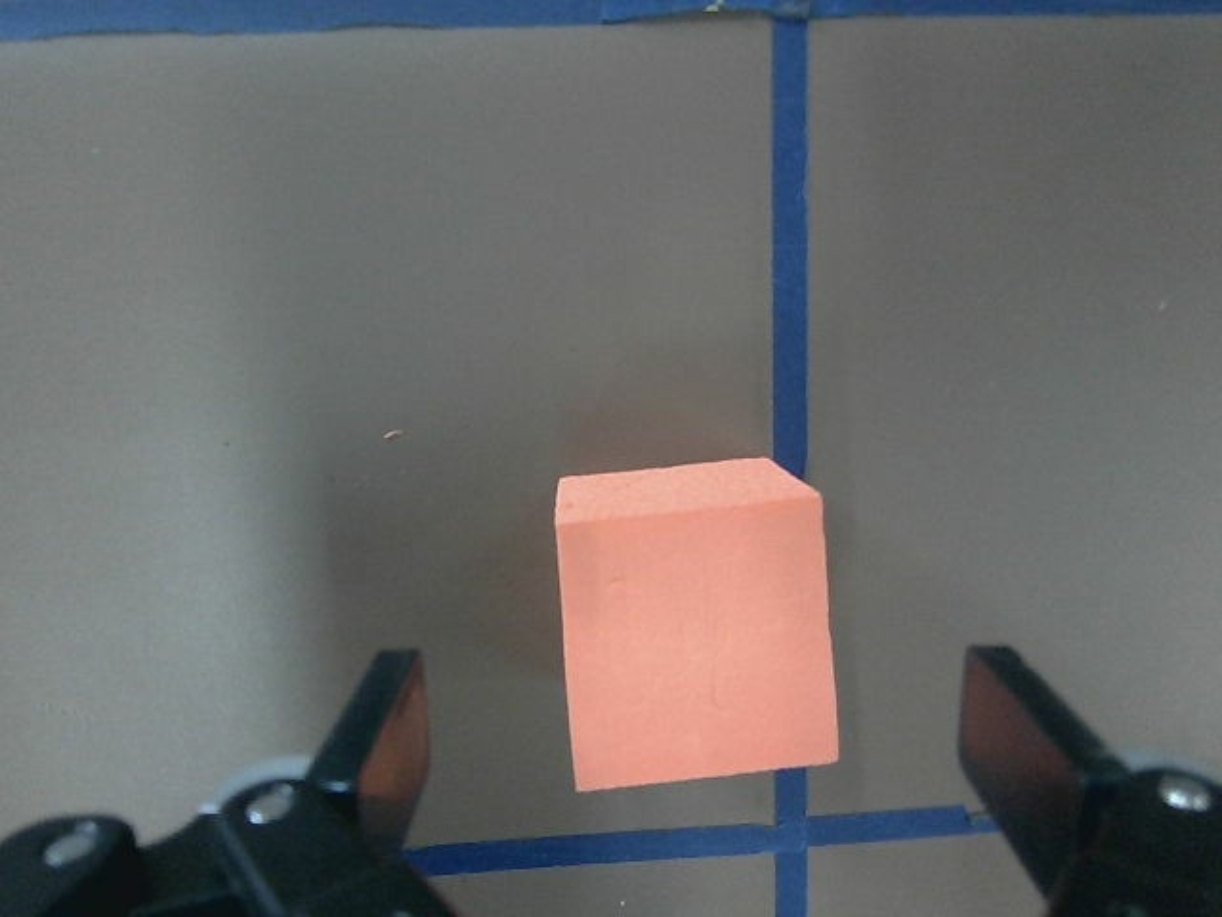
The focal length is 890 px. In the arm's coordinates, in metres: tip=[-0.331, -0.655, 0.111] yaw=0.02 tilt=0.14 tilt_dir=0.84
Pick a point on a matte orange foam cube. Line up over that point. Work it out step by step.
Matte orange foam cube: at (694, 564)
Spot straight below the gripper: (667, 614)
Gap right in the picture: about 0.006 m
Gap up in the picture: about 0.011 m
Picture right, in the arm's axes = (cos(yaw), sin(yaw)) = (cos(0.02), sin(0.02)) = (1.000, 0.020)
Picture up, in the arm's axes = (-sin(yaw), cos(yaw)) = (-0.020, 1.000)
Move = gap right * picture right + gap up * picture up = 0.006 * (1.000, 0.020) + 0.011 * (-0.020, 1.000) = (0.006, 0.011) m
Target = tip + move = (-0.331, -0.655) + (0.006, 0.011) = (-0.325, -0.644) m
Distance to move = sqrt(0.006^2 + 0.011^2) = 0.013 m
Lined up already (within 0.02 m)? 0.013 < 0.02, so yes
